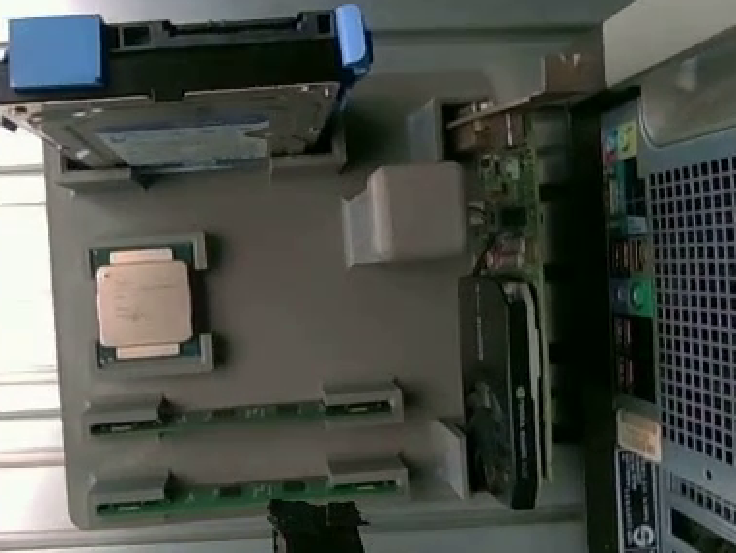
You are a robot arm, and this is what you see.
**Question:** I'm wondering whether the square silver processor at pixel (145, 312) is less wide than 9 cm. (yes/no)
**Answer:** Yes

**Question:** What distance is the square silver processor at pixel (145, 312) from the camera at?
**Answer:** ~0.349 m

